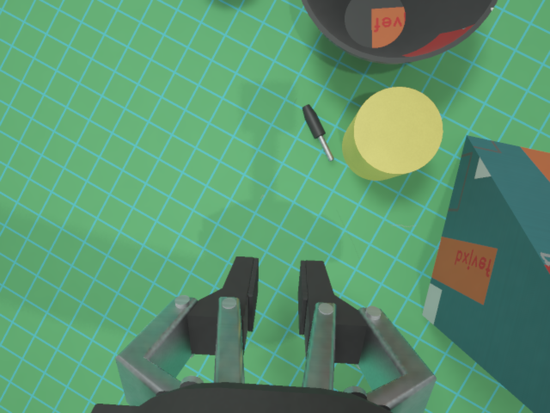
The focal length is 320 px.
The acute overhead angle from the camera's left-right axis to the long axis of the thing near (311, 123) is 65 degrees.
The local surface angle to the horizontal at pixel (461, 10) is 61 degrees.
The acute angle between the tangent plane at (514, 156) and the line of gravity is 38 degrees.
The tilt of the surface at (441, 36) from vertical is 29 degrees.
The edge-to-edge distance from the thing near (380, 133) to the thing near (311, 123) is 7 millimetres.
